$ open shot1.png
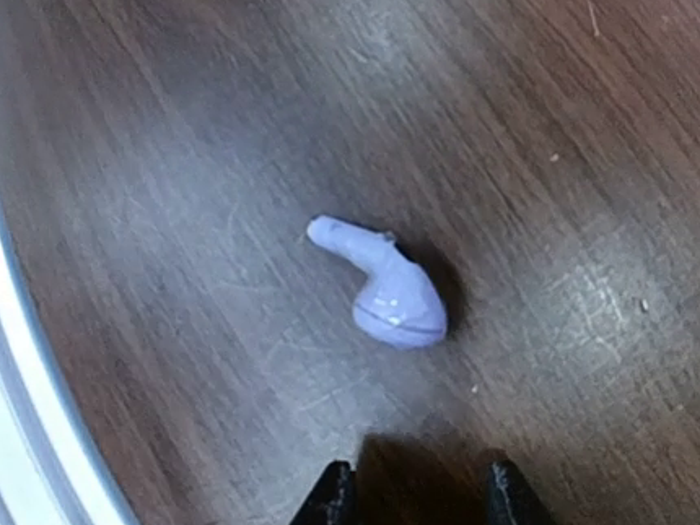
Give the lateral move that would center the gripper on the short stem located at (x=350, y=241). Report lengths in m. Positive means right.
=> -0.013
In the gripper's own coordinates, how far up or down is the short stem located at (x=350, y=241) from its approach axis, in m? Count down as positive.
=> -0.040
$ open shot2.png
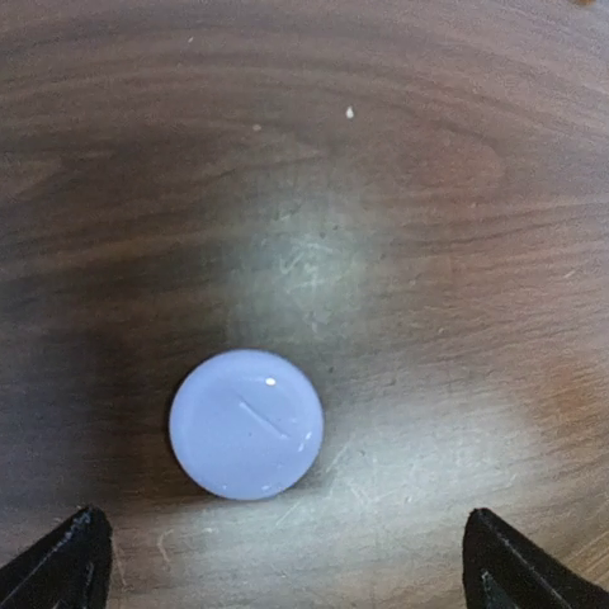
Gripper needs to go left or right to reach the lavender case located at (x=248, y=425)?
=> left
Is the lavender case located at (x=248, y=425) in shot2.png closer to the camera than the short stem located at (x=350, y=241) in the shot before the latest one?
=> No
